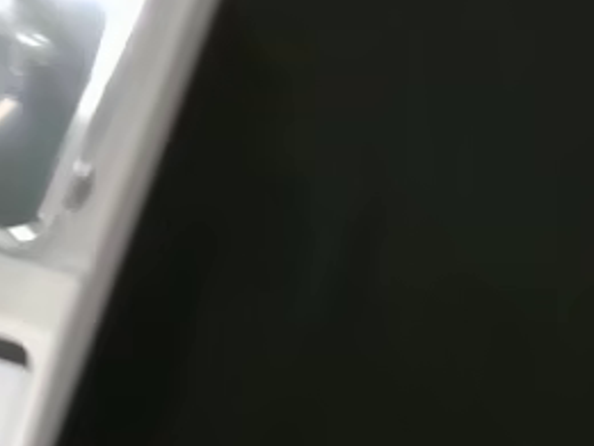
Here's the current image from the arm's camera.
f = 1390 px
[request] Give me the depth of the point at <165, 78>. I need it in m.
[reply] 0.393 metres.
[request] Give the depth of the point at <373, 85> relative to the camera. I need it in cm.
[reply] 46.5 centimetres.
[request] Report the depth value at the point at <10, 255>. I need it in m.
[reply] 0.352 metres.
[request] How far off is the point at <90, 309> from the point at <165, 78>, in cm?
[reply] 6.8 centimetres.
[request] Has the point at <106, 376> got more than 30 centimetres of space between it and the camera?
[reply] Yes.
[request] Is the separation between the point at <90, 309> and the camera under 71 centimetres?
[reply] Yes.
